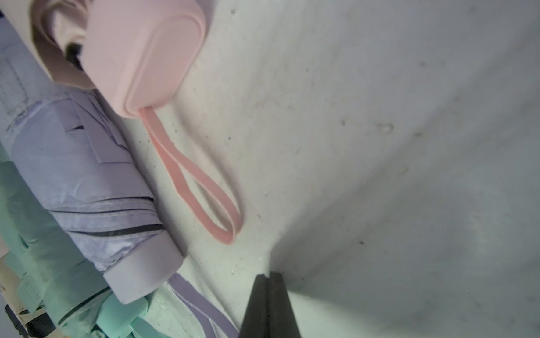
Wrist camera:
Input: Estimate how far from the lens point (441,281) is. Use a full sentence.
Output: The distance from the camera to point (441,281) is 6.6 centimetres.
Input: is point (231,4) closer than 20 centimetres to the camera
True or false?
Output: true
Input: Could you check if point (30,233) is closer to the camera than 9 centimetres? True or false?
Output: false
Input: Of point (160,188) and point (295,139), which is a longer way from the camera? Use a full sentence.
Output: In terms of distance to the camera, between point (160,188) and point (295,139) the larger belongs to point (160,188).
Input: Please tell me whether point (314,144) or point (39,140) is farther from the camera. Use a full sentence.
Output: Of point (314,144) and point (39,140), the one sitting further away is point (39,140).
